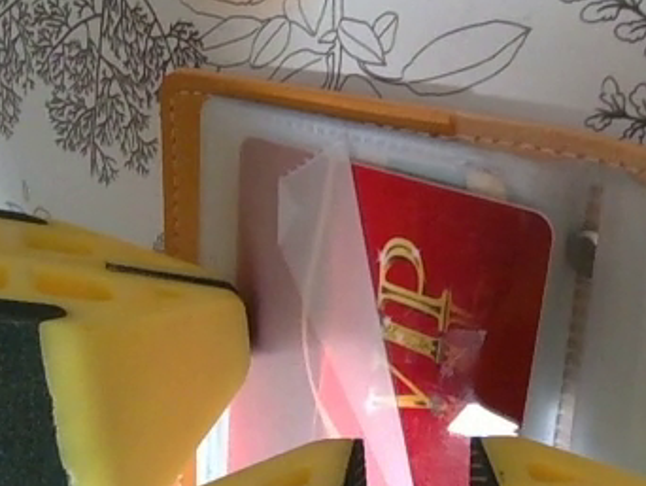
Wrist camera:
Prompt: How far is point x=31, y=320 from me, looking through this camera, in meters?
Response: about 0.089 m

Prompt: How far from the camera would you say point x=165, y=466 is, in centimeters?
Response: about 10.9 cm

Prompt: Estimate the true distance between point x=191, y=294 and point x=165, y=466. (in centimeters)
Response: about 2.5 cm

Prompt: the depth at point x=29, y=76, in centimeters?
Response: about 16.0 cm

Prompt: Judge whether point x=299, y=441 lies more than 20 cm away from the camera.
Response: no

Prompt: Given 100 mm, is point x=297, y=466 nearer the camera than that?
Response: yes

